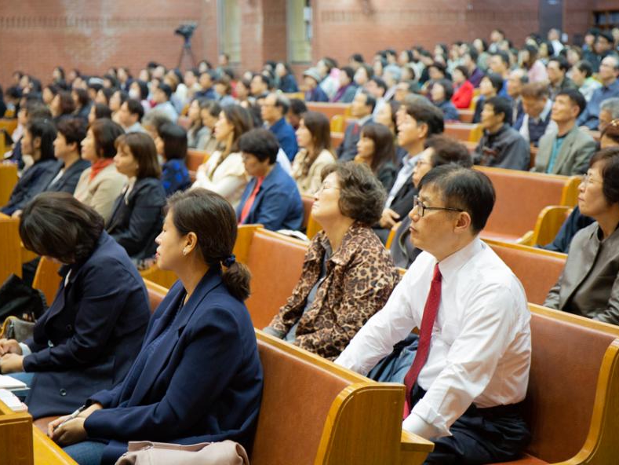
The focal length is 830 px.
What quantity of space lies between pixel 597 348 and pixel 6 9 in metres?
18.5

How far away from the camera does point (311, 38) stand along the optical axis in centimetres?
1861

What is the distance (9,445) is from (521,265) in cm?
243

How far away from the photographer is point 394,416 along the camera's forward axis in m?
2.14

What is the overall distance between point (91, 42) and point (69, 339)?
688 inches

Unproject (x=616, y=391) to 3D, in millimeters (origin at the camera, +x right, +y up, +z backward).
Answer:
(871, -451, -2363)

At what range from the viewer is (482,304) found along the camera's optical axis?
2.39 m

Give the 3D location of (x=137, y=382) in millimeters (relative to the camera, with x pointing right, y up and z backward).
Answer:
(-524, -458, -2546)

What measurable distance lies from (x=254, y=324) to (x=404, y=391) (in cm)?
210

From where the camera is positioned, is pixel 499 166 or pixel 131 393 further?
pixel 499 166

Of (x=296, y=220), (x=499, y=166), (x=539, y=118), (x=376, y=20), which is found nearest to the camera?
(x=296, y=220)

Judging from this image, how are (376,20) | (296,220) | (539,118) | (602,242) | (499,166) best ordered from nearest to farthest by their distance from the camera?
(602,242), (296,220), (499,166), (539,118), (376,20)

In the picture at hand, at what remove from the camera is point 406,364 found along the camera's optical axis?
2.79m

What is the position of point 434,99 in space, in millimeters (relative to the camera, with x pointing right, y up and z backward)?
(1637, 1746, -10937)

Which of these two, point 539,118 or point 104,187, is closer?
point 104,187

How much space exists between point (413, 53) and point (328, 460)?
1470cm

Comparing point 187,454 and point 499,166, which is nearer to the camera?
point 187,454

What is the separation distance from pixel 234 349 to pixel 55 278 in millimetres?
2313

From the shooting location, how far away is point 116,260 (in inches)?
121

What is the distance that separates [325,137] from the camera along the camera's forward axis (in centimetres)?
649

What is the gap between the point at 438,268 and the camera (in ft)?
8.43

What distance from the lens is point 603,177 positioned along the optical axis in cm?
315

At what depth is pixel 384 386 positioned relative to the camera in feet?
6.88
